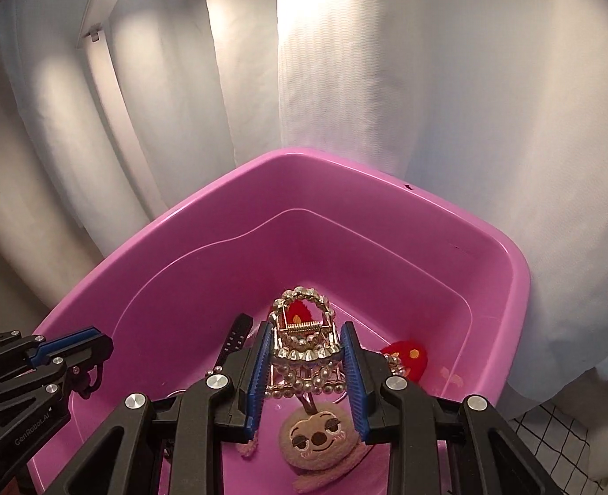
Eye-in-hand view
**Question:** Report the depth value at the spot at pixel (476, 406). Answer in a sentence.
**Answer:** Seen from the camera, the spot at pixel (476, 406) lies at a depth of 5.7cm.

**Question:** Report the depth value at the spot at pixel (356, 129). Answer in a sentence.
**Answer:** Seen from the camera, the spot at pixel (356, 129) lies at a depth of 19.8cm.

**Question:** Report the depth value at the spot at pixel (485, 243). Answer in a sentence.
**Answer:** Seen from the camera, the spot at pixel (485, 243) lies at a depth of 16.1cm.

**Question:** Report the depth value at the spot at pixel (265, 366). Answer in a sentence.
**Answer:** Seen from the camera, the spot at pixel (265, 366) lies at a depth of 9.4cm.

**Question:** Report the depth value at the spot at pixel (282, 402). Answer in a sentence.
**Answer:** Seen from the camera, the spot at pixel (282, 402) lies at a depth of 26.1cm.

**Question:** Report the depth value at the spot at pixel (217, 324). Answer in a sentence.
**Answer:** Seen from the camera, the spot at pixel (217, 324) lies at a depth of 28.7cm.

